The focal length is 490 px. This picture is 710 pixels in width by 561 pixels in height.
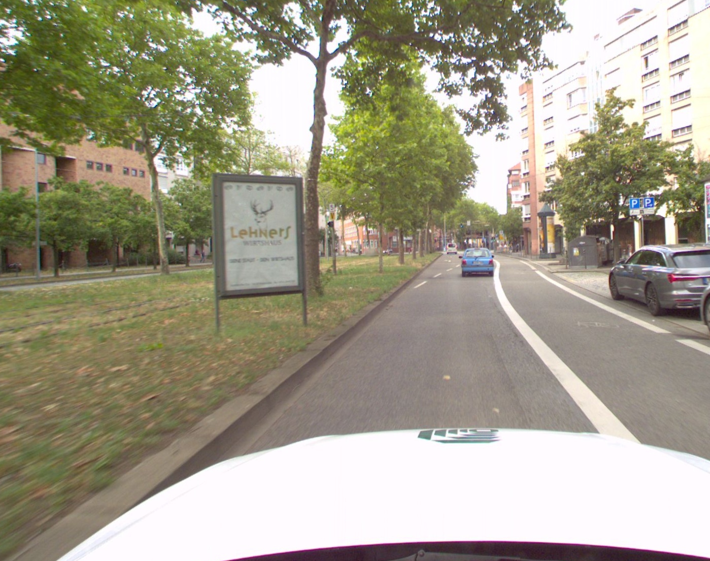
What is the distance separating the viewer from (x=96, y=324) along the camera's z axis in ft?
37.2

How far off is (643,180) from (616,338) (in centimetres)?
1783

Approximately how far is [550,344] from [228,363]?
4400 millimetres

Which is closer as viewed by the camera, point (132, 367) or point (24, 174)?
point (132, 367)

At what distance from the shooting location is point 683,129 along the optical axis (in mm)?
33377

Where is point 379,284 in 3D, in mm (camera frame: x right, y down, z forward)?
(956, 108, 16583)

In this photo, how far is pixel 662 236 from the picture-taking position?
128 feet

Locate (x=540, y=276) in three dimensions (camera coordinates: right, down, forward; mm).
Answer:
(8800, -133, 22020)

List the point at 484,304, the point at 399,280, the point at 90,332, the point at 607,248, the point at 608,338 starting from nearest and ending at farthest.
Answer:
the point at 608,338, the point at 90,332, the point at 484,304, the point at 399,280, the point at 607,248

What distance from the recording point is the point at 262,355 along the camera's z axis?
651cm

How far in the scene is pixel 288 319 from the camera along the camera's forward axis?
374 inches

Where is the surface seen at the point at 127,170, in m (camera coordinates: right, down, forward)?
(-27.08, -13.59, 66.79)

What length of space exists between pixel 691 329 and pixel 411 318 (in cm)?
532

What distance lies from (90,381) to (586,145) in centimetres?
2347

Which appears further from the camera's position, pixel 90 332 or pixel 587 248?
pixel 587 248

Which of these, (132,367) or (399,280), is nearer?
(132,367)

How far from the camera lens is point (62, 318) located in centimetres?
1240

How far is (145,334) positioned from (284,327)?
2168 mm

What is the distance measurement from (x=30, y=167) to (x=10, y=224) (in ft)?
88.5

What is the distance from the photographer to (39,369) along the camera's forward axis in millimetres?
6523

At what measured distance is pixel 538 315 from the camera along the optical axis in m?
10.1

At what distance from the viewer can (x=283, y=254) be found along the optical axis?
8712 millimetres

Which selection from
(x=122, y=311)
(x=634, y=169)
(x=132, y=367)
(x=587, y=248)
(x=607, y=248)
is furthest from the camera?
(x=607, y=248)
